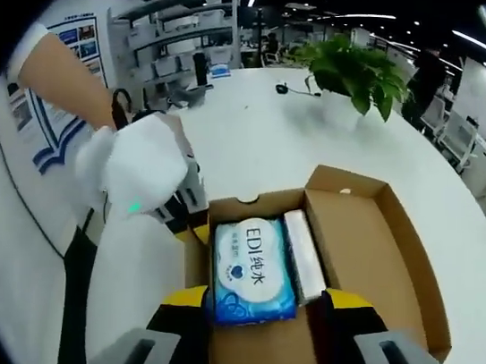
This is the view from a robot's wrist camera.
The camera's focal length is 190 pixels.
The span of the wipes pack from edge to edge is 3.3 in.
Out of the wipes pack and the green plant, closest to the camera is the wipes pack.
